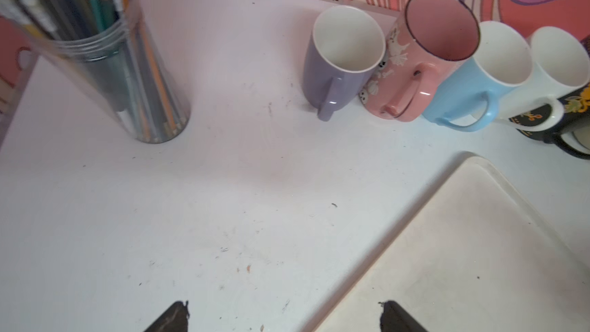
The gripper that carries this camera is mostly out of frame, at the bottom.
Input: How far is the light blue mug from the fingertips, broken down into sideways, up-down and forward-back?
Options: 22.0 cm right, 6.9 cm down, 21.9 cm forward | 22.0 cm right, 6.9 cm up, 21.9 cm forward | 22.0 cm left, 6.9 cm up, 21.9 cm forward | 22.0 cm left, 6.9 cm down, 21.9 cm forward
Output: 22.0 cm right, 6.9 cm up, 21.9 cm forward
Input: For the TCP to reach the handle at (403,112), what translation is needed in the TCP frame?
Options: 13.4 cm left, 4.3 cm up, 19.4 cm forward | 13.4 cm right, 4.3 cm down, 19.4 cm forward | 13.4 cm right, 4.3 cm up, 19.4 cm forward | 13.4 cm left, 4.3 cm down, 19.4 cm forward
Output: 13.4 cm right, 4.3 cm up, 19.4 cm forward
